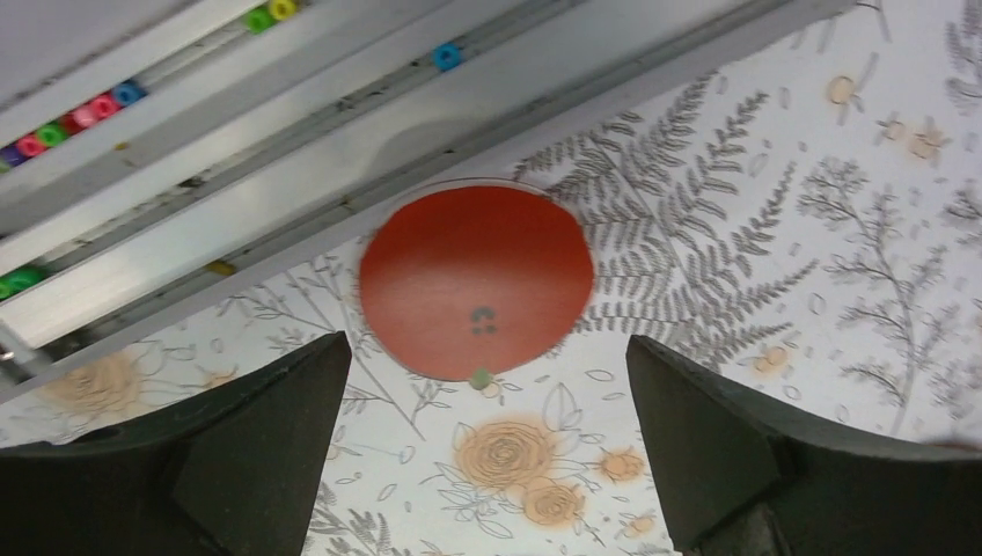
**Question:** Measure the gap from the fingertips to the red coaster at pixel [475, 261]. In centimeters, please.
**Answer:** approximately 3.9cm

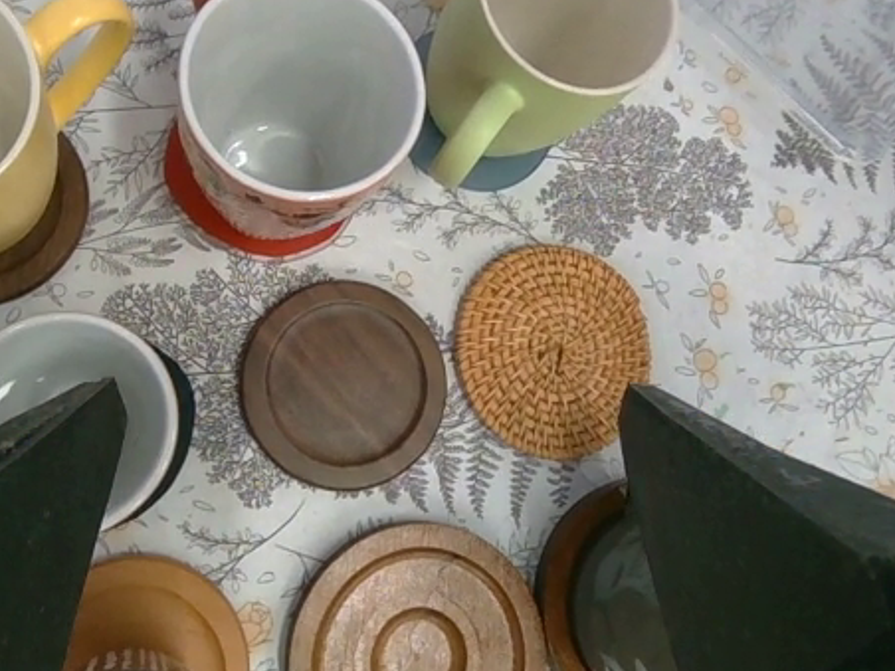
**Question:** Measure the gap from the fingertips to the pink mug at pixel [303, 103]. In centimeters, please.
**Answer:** approximately 22.9cm

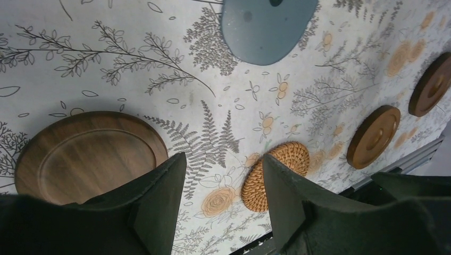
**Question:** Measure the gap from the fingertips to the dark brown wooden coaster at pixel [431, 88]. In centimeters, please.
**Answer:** approximately 41.4cm

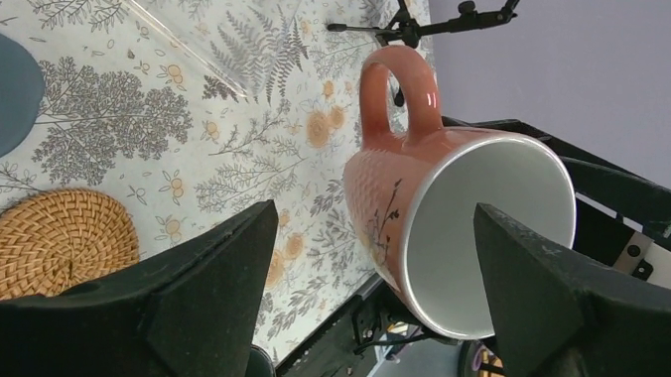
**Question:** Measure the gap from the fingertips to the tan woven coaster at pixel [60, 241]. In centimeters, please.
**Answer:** approximately 25.5cm

